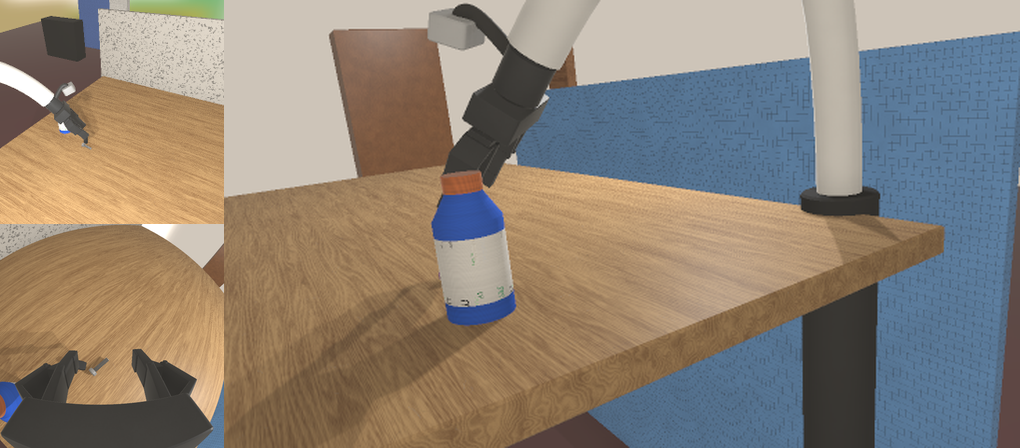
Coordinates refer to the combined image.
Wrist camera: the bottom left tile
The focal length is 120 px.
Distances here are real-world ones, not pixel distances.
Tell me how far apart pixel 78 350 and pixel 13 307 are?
0.19 m

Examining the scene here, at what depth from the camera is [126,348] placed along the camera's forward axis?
236 millimetres

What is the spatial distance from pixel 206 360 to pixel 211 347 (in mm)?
70

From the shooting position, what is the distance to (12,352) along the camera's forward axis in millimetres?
172

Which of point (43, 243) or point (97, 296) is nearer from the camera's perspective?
point (97, 296)

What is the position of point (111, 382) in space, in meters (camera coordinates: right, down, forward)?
(-0.001, 0.084, 0.203)

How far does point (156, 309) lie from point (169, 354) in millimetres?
122

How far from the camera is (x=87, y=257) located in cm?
32.4

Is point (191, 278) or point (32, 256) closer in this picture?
point (32, 256)

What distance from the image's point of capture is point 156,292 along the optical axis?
33.0 cm

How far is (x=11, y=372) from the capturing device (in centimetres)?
15.9

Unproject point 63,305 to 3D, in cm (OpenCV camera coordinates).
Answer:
(-10.5, -6.7, 23.7)

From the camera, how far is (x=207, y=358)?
11.59 inches

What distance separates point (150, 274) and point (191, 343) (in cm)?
26.3

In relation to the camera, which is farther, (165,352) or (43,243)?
(43,243)

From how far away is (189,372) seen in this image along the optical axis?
10.04 inches

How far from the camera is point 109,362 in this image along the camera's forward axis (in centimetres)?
21.6
